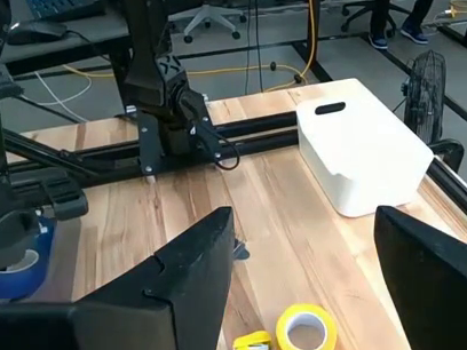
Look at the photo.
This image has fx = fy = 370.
Q1. How much distance separates the camera from the yellow roll?
A1. about 15.1 inches

Q2. What is the up/down distance the TCP must travel in the tool frame to align with the yellow roll?
A2. 9.2 inches down

